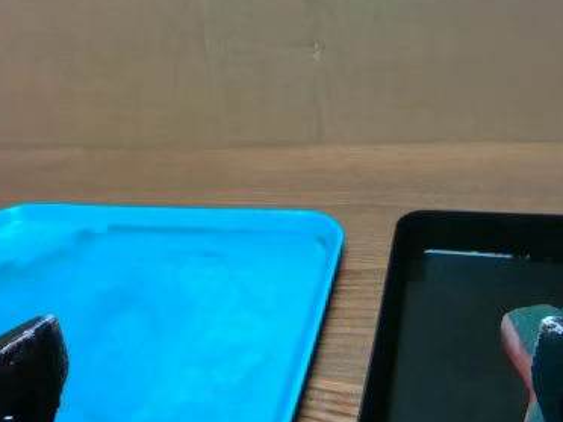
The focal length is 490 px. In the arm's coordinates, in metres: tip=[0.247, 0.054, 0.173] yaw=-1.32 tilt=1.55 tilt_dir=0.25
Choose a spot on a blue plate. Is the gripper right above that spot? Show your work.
Blue plate: at (185, 289)
Going straight down, the gripper lands: below the image
Gap right in the image ≈ -0.119 m
Gap up in the image ≈ 0.252 m
Image right, in the arm's axes = (cos(yaw), sin(yaw)) = (cos(-1.32), sin(-1.32)) = (0.248, -0.969)
Image up, in the arm's axes = (-sin(yaw), cos(yaw)) = (0.969, 0.248)
Move = gap right · image right + gap up · image up = -0.119 · (0.248, -0.969) + 0.252 · (0.969, 0.248) = (0.215, 0.178) m
New position = tip + move = (0.247, 0.054) + (0.215, 0.178) = (0.462, 0.232) m
Length of the move = √(0.215² + 0.178²) = 0.279 m
Lined up (within 0.02 m)? 0.279 ≥ 0.02, so no
